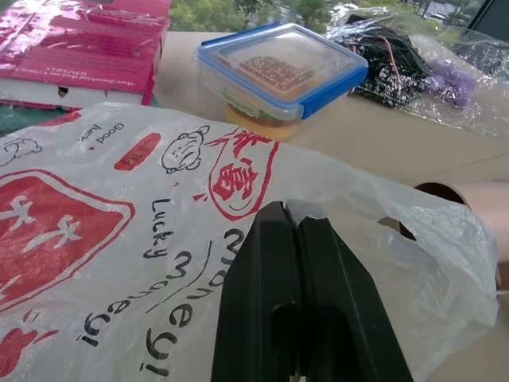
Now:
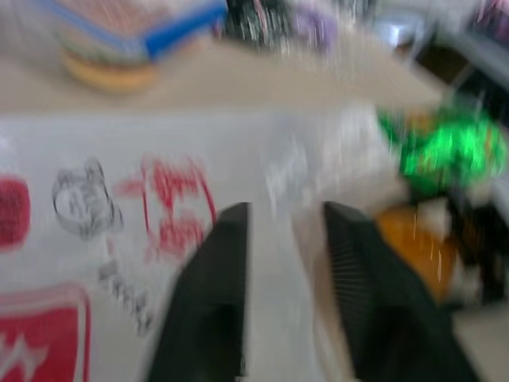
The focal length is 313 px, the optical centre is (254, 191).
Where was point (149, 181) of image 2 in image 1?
hidden
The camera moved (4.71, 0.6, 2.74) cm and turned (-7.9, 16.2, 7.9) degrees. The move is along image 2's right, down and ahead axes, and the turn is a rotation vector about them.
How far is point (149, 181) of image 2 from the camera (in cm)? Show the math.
In image 1: hidden, so can't triangulate
Estimated depth ≈ 22.8 cm
